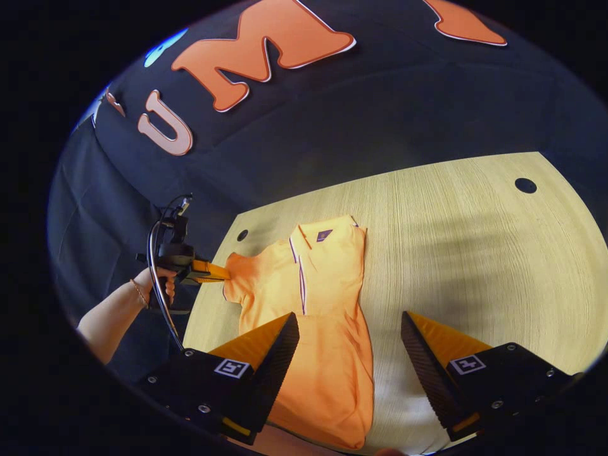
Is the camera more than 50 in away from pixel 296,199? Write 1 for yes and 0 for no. 0
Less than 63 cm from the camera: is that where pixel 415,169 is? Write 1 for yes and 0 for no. 1
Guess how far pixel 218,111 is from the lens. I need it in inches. 16.1 in
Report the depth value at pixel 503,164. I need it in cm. 29.6 cm
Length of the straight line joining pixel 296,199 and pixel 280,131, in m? 0.284 m
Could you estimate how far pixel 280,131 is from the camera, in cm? 44.4 cm
